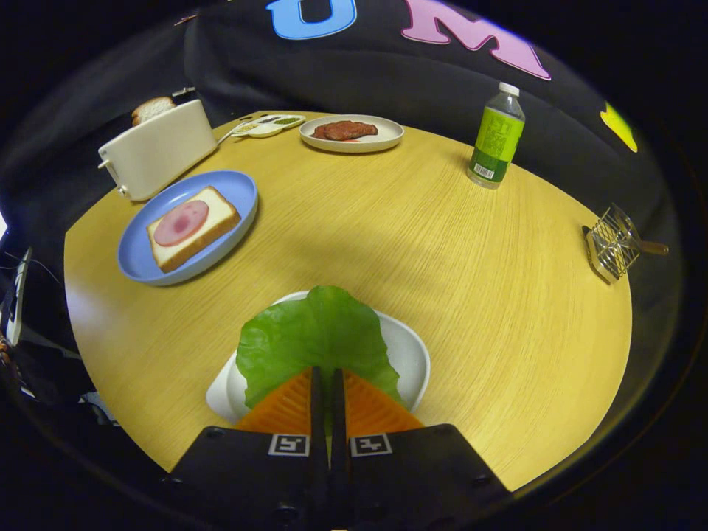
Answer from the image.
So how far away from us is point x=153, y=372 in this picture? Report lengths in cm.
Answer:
14.0 centimeters
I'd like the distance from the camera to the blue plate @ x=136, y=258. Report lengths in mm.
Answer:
210 millimeters
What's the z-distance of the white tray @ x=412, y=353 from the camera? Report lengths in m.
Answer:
0.164 meters
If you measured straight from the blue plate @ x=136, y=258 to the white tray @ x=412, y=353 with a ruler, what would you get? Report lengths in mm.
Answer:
327 millimeters
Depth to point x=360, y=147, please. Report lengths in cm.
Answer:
35.2 centimeters
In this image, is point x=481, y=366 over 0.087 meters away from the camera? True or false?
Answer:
true
